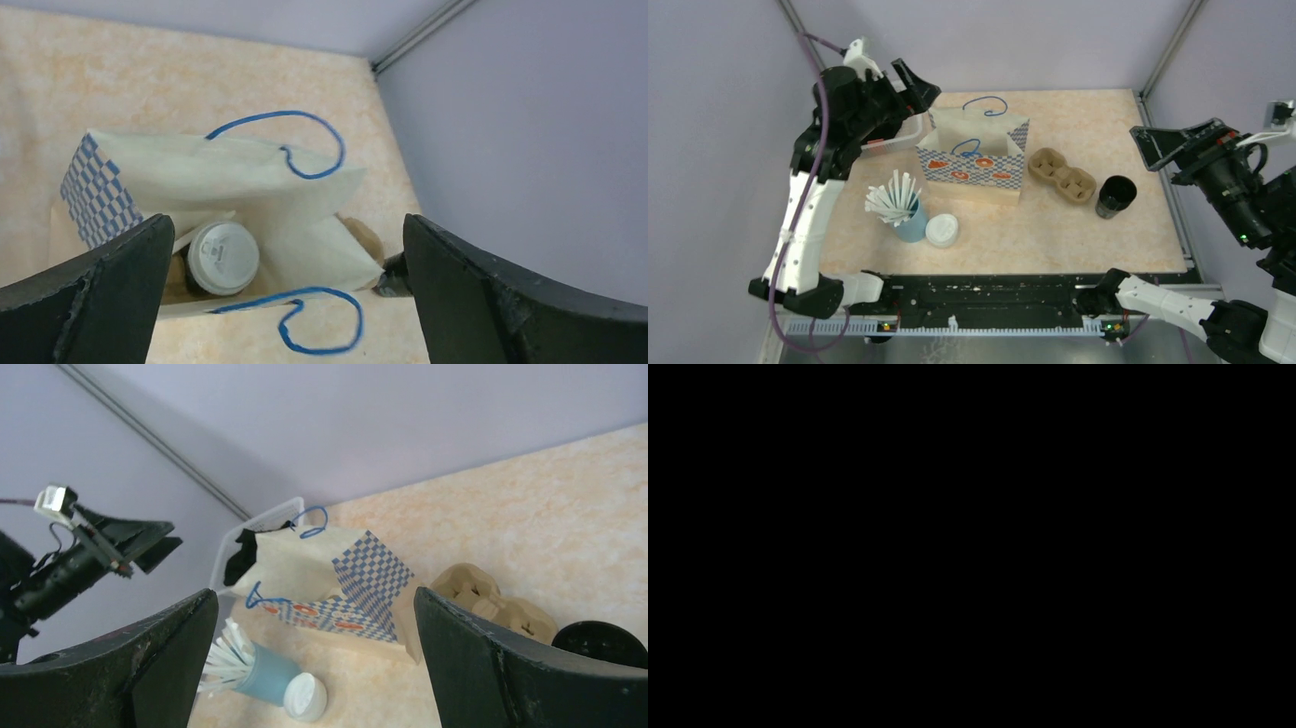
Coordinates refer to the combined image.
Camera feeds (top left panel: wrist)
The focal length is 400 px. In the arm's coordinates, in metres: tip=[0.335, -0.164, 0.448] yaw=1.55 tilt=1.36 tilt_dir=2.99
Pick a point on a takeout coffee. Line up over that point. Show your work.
Takeout coffee: at (223, 257)
Spot straight below the gripper: (92, 322)
Error right in the picture ~ 0.118 m
Error up in the picture ~ 0.071 m
Picture right, in the arm's axes = (cos(yaw), sin(yaw)) = (cos(1.55), sin(1.55)) = (0.021, 1.000)
Picture up, in the arm's axes = (-sin(yaw), cos(yaw)) = (-1.000, 0.021)
Move = error right * picture right + error up * picture up = 0.118 * (0.021, 1.000) + 0.071 * (-1.000, 0.021) = (-0.069, 0.119) m
Goal = tip + move = (0.335, -0.164) + (-0.069, 0.119) = (0.266, -0.045) m
Length of the move = sqrt((-0.069)**2 + 0.119**2) = 0.138 m
Already lined up (within 0.02 m)? 0.138 >= 0.02, so no
